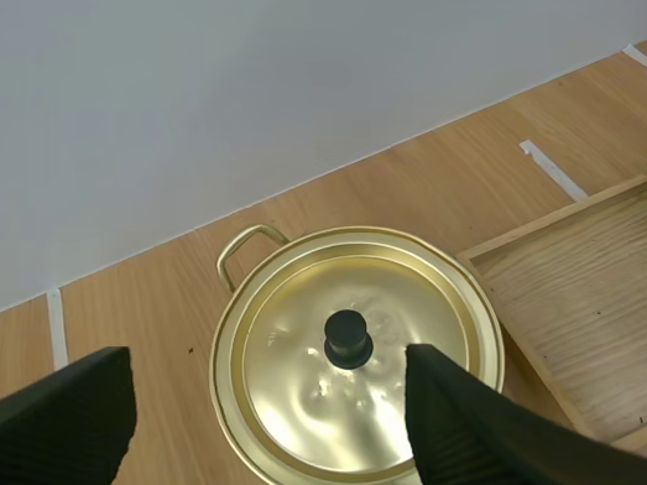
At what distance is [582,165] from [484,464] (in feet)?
1.37

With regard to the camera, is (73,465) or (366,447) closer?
(73,465)

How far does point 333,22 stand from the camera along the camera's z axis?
34.6 cm

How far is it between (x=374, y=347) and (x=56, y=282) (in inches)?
12.42

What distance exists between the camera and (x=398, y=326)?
11.31 inches

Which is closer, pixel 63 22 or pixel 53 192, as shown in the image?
pixel 63 22

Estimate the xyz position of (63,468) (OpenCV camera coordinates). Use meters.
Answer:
(-0.046, 0.040, 0.084)

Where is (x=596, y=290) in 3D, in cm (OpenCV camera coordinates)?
(19.7, 3.4, 34.8)

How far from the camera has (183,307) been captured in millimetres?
407

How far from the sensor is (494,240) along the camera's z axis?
1.206ft

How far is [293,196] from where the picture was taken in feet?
1.50

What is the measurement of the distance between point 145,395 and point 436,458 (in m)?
0.33

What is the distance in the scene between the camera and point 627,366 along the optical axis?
0.32 meters

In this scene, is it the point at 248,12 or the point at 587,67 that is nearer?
the point at 248,12

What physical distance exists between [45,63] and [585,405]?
0.40 m

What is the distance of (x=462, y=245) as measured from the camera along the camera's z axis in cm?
39.8

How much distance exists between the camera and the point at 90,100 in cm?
31.9

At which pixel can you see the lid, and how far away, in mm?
(324, 410), 268 mm
